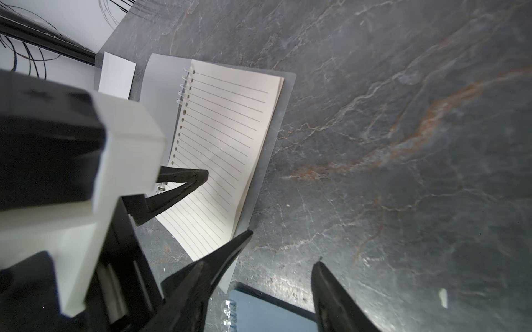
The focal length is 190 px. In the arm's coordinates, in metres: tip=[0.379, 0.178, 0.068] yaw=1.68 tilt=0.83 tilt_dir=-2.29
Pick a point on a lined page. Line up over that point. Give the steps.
Lined page: pixel (228, 107)
Going straight down, the gripper lands at: (307, 243)
Offset right in the picture ≈ -0.084 m
Offset up in the picture ≈ 0.118 m
Picture right, in the arm's axes = (cos(yaw), sin(yaw)) = (cos(1.68), sin(1.68)) = (-0.109, 0.994)
Picture up, in the arm's axes = (-sin(yaw), cos(yaw)) = (-0.994, -0.109)
Move = offset right × picture right + offset up × picture up = -0.084 × (-0.109, 0.994) + 0.118 × (-0.994, -0.109) = (-0.108, -0.096) m
Target = tip + move = (0.379, 0.178) + (-0.108, -0.096) = (0.271, 0.082) m
Distance to move = √((-0.108)² + (-0.096)²) = 0.144 m
Already lined up (within 0.02 m)? 0.144 ≥ 0.02, so no
